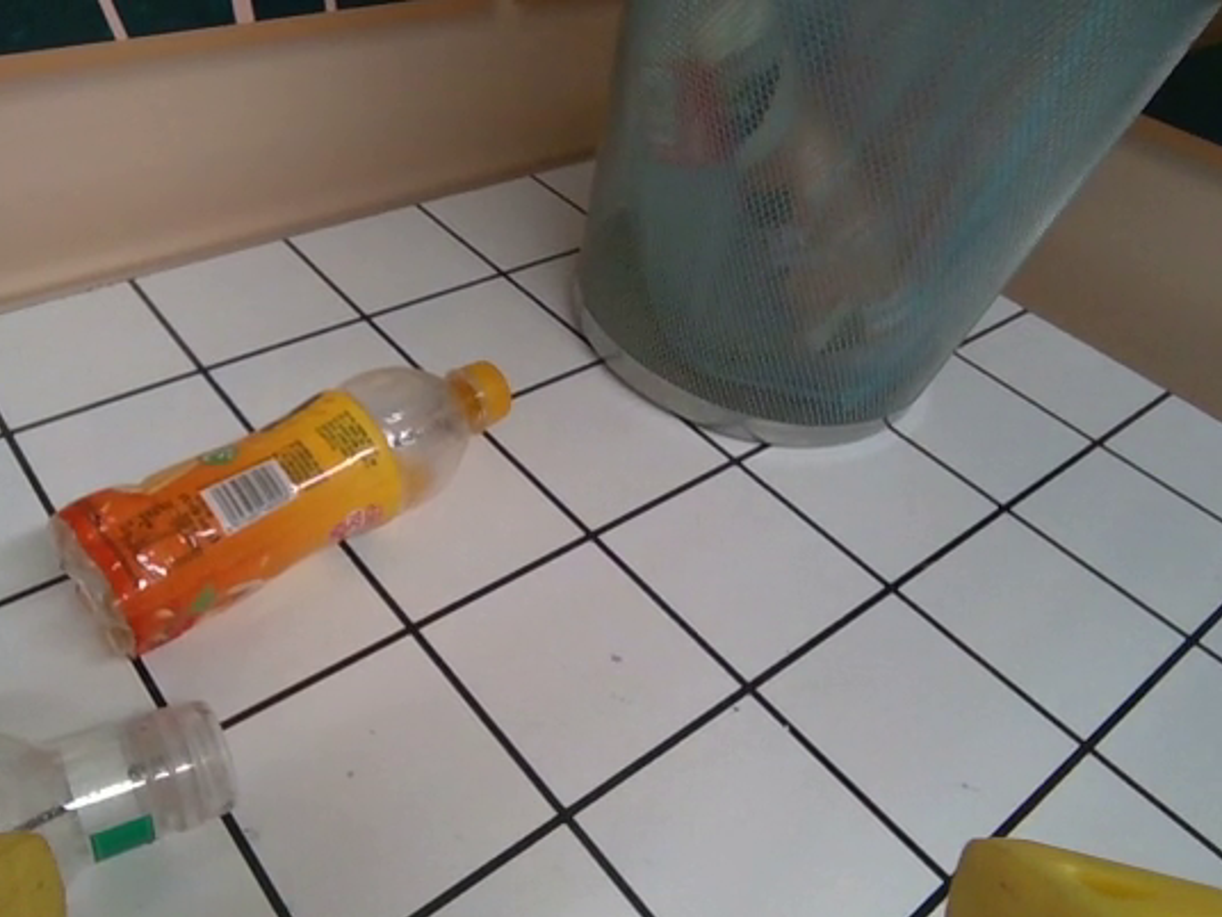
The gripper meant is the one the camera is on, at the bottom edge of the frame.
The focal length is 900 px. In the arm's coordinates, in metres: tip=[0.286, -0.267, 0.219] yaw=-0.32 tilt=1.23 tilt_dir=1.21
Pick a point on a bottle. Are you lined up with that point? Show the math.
Bottle: at (160, 553)
Where the gripper would land if lowered vertically: below the image
Error right in the image ≈ -0.104 m
Error up in the image ≈ 0.181 m
Image right, in the arm's axes = (cos(yaw), sin(yaw)) = (cos(-0.32), sin(-0.32)) = (0.949, -0.315)
Image up, in the arm's axes = (-sin(yaw), cos(yaw)) = (0.315, 0.949)
Move = error right · image right + error up · image up = -0.104 · (0.949, -0.315) + 0.181 · (0.315, 0.949) = (-0.042, 0.205) m
Goal = tip + move = (0.286, -0.267) + (-0.042, 0.205) = (0.244, -0.062) m
Length of the move = √((-0.042)² + 0.205²) = 0.209 m
Lined up (within 0.02 m)? 0.209 ≥ 0.02, so no
